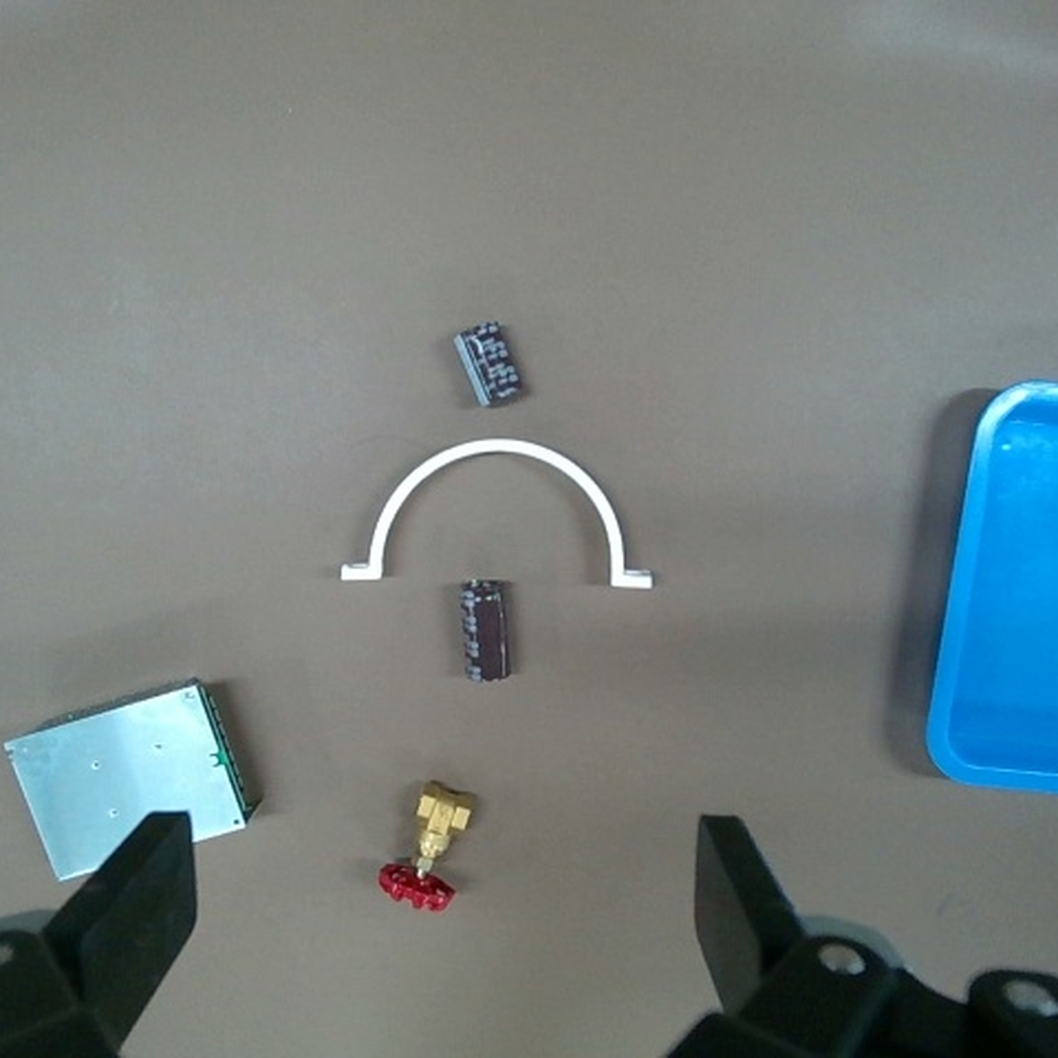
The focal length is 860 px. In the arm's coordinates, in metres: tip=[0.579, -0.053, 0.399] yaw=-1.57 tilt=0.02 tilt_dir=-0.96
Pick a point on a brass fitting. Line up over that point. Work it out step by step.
Brass fitting: at (444, 810)
Spot straight below the gripper: (472, 592)
Gap right in the picture ≈ -0.022 m
Gap up in the picture ≈ -0.146 m
Picture right, in the arm's axes = (cos(yaw), sin(yaw)) = (cos(-1.57), sin(-1.57)) = (0.001, -1.000)
Picture up, in the arm's axes = (-sin(yaw), cos(yaw)) = (1.000, 0.001)
Move = gap right × picture right + gap up × picture up = -0.022 × (0.001, -1.000) + (-0.146) × (1.000, 0.001) = (-0.146, 0.022) m
Goal = tip + move = (0.579, -0.053) + (-0.146, 0.022) = (0.433, -0.031) m
Distance to move = √((-0.146)² + 0.022²) = 0.148 m
Lined up before moving (within 0.02 m)? 0.148 ≥ 0.02, so no
